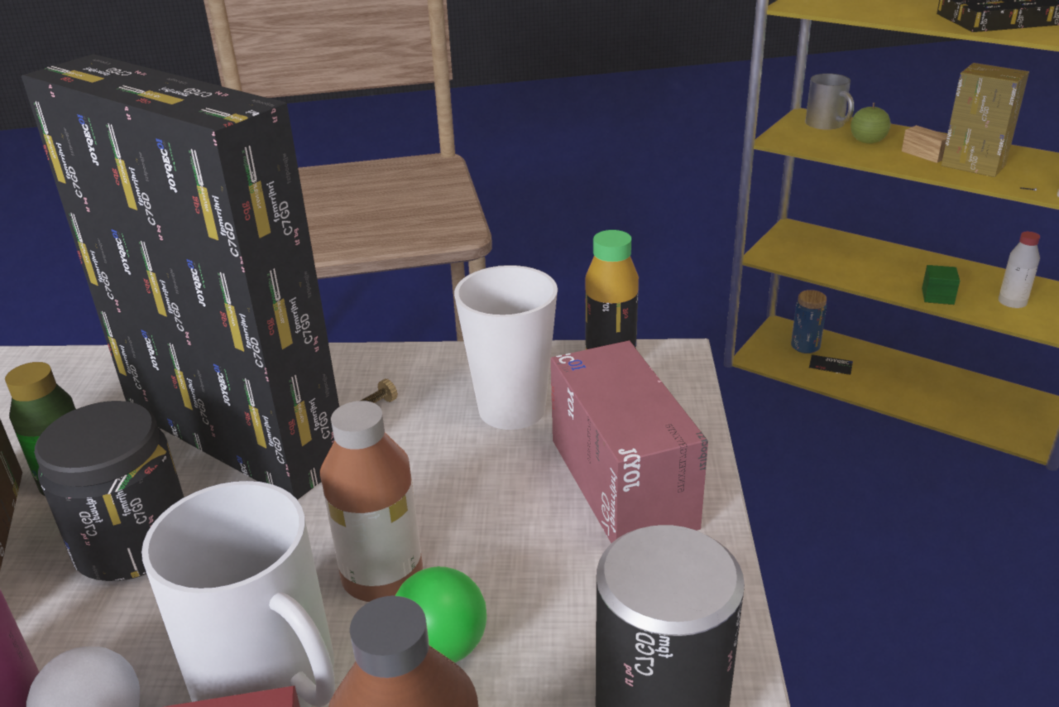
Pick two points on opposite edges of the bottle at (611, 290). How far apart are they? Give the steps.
Actual size ≈ 4.1 cm
Opposite edges: (586, 290), (637, 290)
Size in the image = 637 - 586 = 51 px
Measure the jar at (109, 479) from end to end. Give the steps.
Actual size ≈ 11.7 cm
Opposite edges: (85, 405), (141, 575)
Size in the image = √((141 - 85)² + (575 - 405)²) = 179 px
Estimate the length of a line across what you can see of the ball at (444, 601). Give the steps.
Actual size ≈ 5.3 cm
Opposite edges: (422, 569), (475, 646)
Size in the image = √((475 - 422)² + (646 - 569)²) = 93 px
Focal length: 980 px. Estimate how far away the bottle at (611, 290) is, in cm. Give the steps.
Distance from the camera = focal length × actual size / size in the image = 980 × 4.1 / 51 = 78.8 cm
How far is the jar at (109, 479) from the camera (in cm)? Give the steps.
Distance from the camera = focal length × actual size / size in the image = 980 × 11.7 / 179 = 64.1 cm
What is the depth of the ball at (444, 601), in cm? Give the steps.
Distance from the camera = focal length × actual size / size in the image = 980 × 5.3 / 93 = 55.8 cm
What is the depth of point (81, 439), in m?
0.621
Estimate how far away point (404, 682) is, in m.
0.386
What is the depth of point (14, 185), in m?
3.065
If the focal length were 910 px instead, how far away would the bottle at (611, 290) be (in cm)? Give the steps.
Distance from the camera = focal length × actual size / size in the image = 910 × 4.1 / 51 = 73.2 cm
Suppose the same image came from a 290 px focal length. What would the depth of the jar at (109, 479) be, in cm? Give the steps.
Distance from the camera = focal length × actual size / size in the image = 290 × 11.7 / 179 = 19.0 cm
